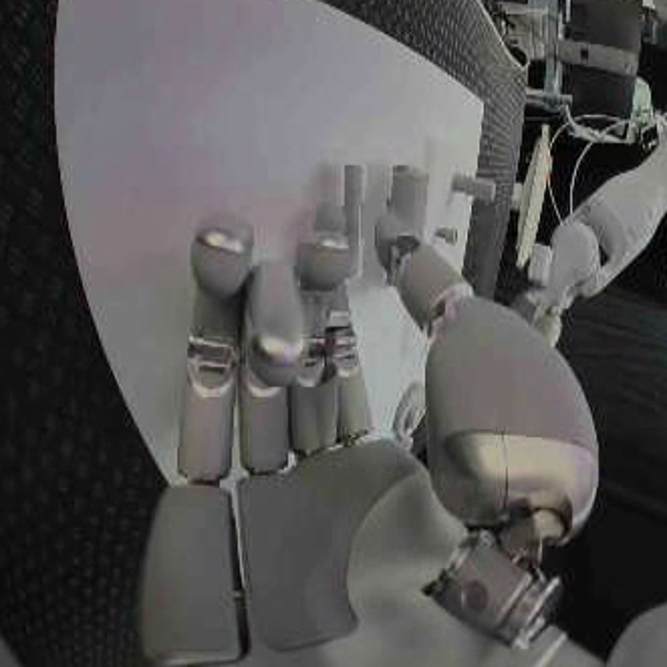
The depth at the point at (192, 71) is 0.071 m.
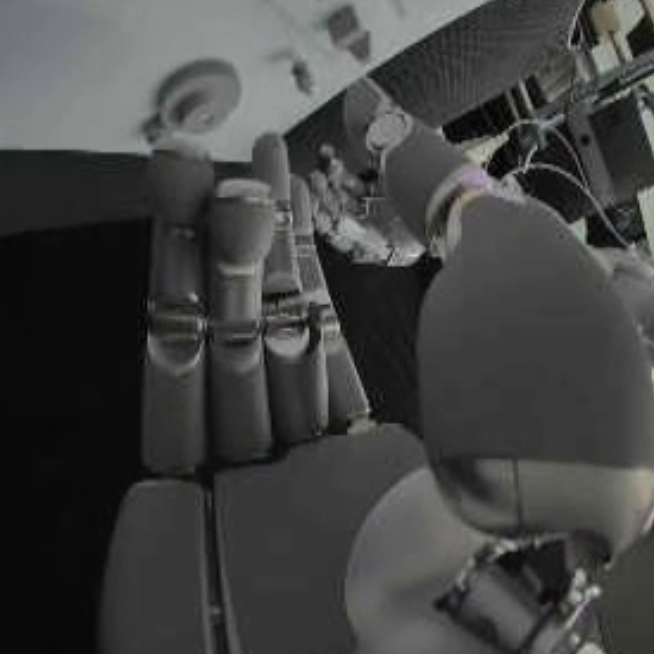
The depth at the point at (519, 1) is 0.212 m.
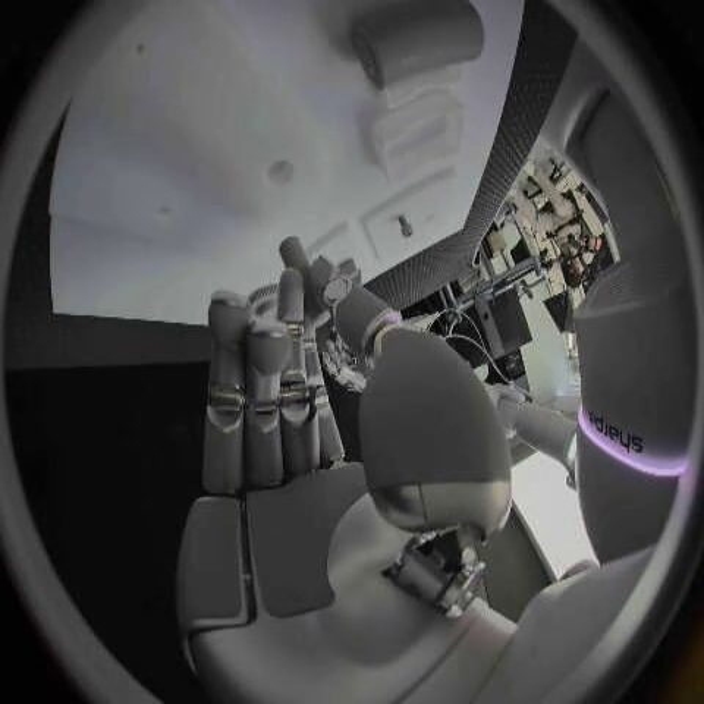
The depth at the point at (451, 165) is 0.146 m.
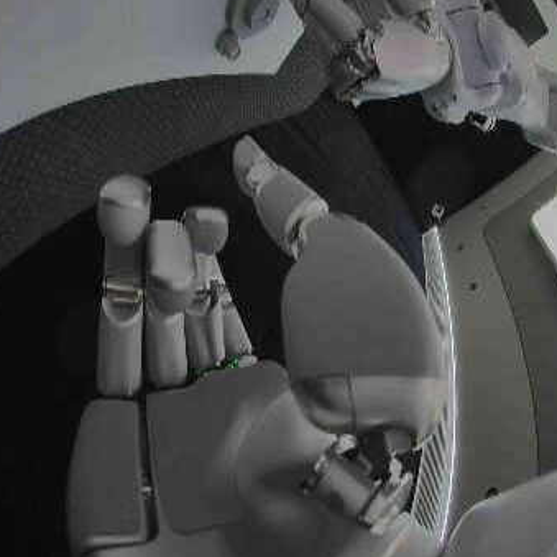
The depth at the point at (220, 27) is 0.135 m.
